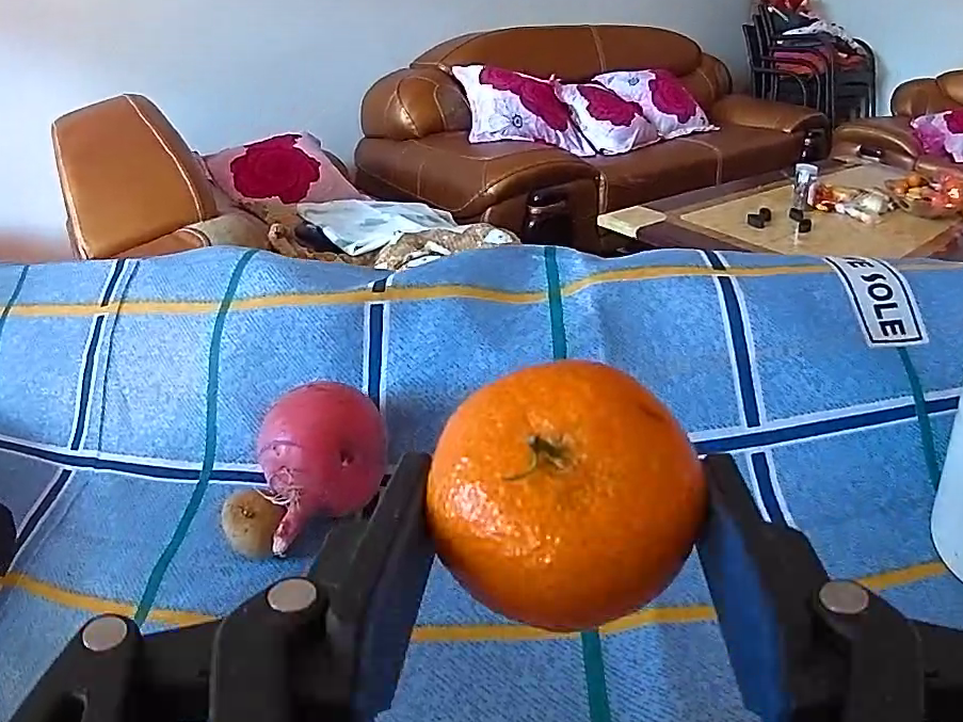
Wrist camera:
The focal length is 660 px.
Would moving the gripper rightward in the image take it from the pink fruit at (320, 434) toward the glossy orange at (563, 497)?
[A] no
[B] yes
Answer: B
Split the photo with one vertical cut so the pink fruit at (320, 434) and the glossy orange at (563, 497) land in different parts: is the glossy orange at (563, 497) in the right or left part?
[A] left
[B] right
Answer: B
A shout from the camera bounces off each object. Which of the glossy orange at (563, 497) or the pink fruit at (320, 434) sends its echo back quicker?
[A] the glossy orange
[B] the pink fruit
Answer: A
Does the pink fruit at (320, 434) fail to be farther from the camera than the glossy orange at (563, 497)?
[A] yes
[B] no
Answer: B
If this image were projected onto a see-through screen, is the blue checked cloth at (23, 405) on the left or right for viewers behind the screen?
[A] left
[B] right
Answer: B
